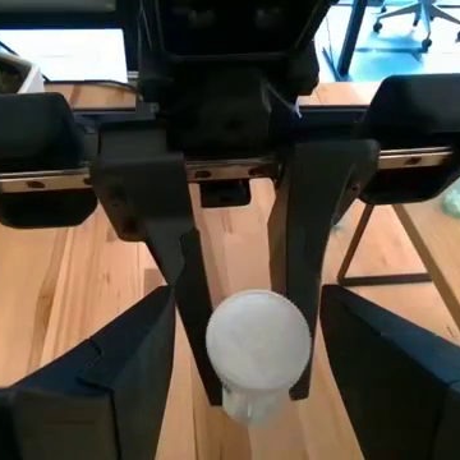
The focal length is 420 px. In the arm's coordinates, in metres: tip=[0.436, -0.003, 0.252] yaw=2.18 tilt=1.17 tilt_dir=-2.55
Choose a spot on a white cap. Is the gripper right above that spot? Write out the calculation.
White cap: pixel (260, 343)
Going straight down, the gripper lands at: (255, 300)
Offset right in the picture ≈ 0.000 m
Offset up in the picture ≈ -0.014 m
Picture right, in the arm's axes = (cos(yaw), sin(yaw)) = (cos(2.18), sin(2.18)) = (-0.572, 0.820)
Picture up, in the arm's axes = (-sin(yaw), cos(yaw)) = (-0.820, -0.572)
Move = offset right · picture right + offset up · picture up = 0.000 · (-0.572, 0.820) + (-0.014) · (-0.820, -0.572) = (0.011, 0.008) m
Target = tip + move = (0.436, -0.003) + (0.011, 0.008) = (0.447, 0.005) m
Distance to move = √(0.011² + 0.008²) = 0.014 m
Lined up (within 0.02 m)? 0.014 < 0.02, so yes
